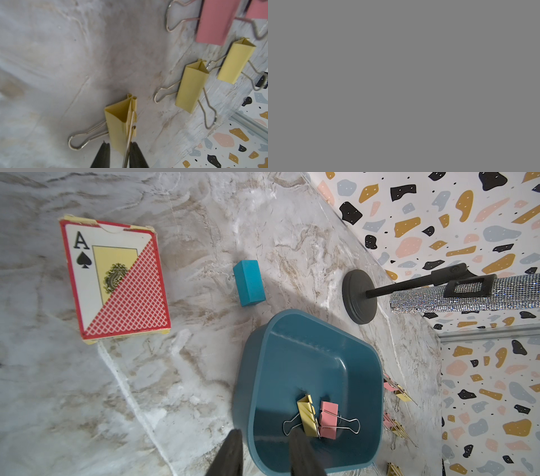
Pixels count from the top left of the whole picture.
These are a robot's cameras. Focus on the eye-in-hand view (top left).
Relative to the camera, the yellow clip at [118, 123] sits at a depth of 0.093 metres.
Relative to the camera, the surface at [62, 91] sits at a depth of 0.068 metres.
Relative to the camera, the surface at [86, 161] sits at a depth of 0.118 metres.
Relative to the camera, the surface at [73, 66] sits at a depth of 0.064 metres.
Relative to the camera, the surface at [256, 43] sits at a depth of 0.217 metres.
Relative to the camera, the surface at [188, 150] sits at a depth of 0.381 metres.
